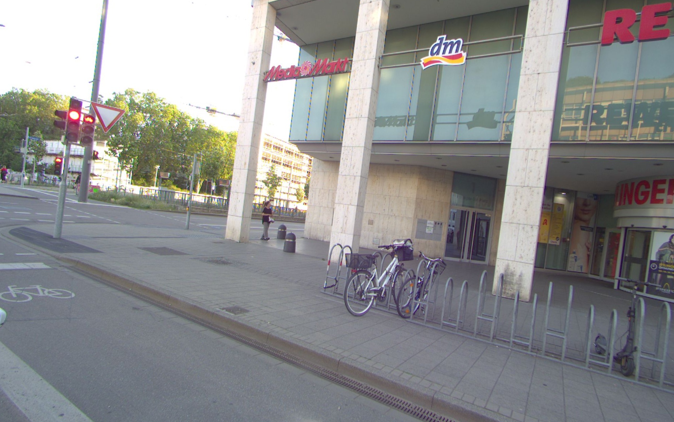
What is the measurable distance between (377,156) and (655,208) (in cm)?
1014

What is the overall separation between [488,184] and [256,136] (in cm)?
1293

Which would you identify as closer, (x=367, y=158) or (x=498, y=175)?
(x=367, y=158)

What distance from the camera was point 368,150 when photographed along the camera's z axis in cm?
1156

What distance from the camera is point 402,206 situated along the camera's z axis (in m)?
17.1

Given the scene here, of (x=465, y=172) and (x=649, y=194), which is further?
(x=465, y=172)

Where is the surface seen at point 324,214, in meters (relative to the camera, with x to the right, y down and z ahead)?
(-0.63, 0.22, 19.05)

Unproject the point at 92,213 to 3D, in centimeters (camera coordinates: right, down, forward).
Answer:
(-1224, 13, 1779)

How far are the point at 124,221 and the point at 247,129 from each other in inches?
310

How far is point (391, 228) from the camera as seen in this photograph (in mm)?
17249

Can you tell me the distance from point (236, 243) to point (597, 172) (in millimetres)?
13824

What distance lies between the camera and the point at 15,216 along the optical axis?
13.0m

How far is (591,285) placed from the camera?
14177mm

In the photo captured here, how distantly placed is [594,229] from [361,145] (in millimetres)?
14564

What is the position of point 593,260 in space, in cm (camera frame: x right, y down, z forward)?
(1327, 245, 1822)

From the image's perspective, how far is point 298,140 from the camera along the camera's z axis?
1711cm

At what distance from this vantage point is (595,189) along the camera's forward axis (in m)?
16.8

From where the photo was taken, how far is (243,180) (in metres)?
14.2

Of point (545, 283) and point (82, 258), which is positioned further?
point (545, 283)

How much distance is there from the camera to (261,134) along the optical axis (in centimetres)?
1445

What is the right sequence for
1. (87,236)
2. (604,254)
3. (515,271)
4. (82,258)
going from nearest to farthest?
(82,258), (515,271), (87,236), (604,254)

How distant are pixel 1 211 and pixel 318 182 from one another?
1324 cm

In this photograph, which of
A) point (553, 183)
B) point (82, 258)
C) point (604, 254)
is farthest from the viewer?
point (604, 254)
